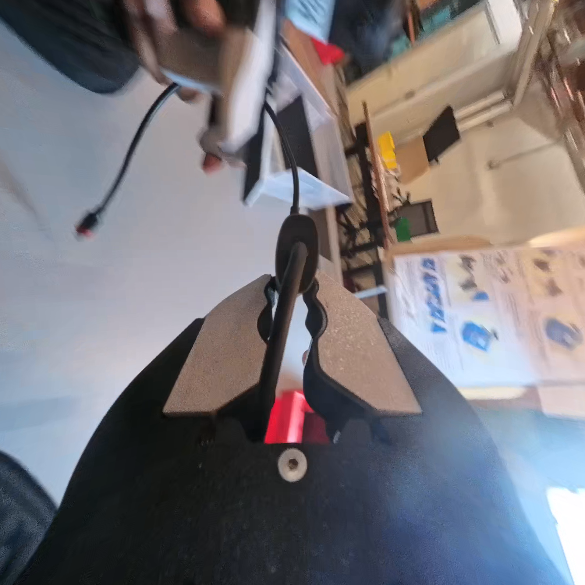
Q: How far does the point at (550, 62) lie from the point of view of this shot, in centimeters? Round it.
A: About 344 centimeters.
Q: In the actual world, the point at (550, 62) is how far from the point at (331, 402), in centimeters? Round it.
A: I'd say 592 centimeters.
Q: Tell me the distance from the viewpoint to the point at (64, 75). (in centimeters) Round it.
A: Around 21 centimeters.
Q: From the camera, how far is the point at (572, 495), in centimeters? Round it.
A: Somewhere near 44 centimeters.
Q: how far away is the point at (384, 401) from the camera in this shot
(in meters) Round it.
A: Approximately 0.07 meters.
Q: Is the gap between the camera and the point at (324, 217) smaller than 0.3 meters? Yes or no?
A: no
